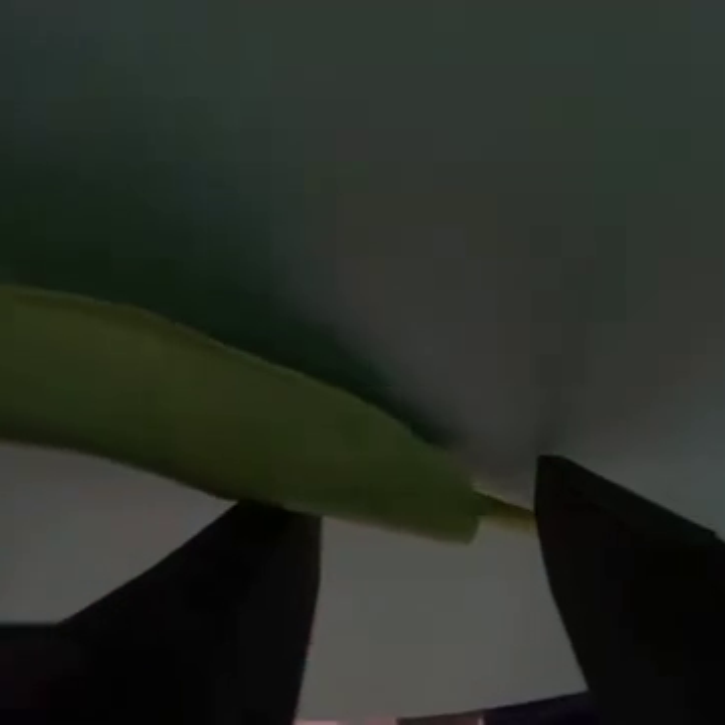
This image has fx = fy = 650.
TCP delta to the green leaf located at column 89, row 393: 4.0 cm to the left, 2.9 cm up and 3.3 cm back
